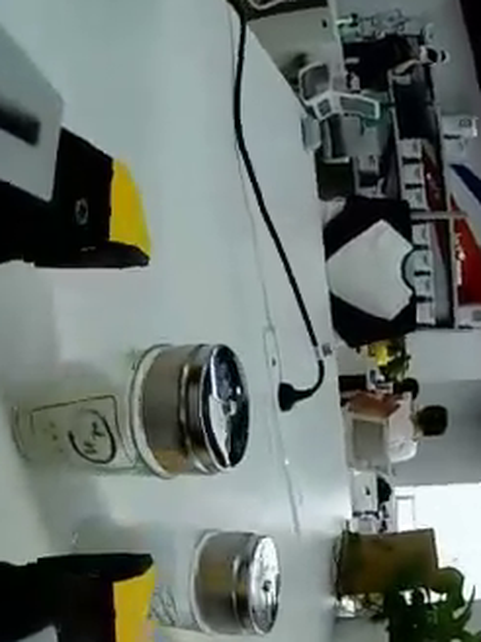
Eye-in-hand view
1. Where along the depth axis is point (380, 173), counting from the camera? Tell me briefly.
Approximately 4.60 meters.
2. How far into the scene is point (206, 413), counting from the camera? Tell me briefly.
I'd say 0.12 meters.
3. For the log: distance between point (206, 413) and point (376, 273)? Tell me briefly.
The distance is about 1.19 meters.
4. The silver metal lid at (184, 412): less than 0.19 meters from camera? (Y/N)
Y
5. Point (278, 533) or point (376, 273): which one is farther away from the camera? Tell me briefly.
I think point (376, 273).
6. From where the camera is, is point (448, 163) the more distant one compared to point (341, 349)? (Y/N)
Y
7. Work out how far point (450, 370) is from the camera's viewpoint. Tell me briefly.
I'd estimate 4.70 meters.
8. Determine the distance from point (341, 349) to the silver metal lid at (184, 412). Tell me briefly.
That's roughly 2.76 meters.
